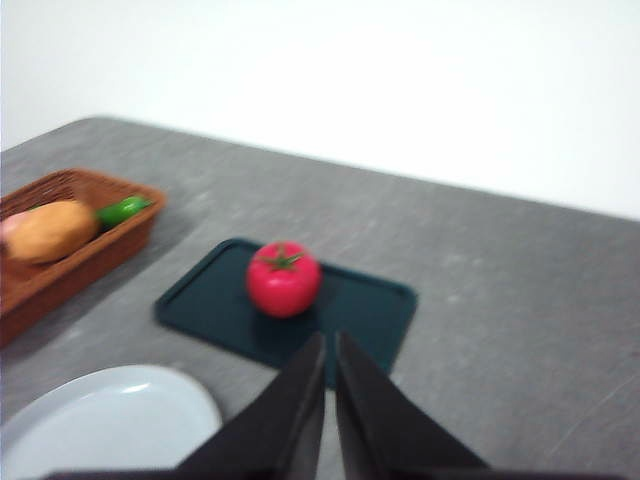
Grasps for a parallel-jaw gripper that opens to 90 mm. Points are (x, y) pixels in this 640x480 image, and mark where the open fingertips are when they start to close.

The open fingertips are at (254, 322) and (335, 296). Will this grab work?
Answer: No

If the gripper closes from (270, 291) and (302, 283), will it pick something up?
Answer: No

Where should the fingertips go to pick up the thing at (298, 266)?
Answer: [[241, 285], [325, 280]]

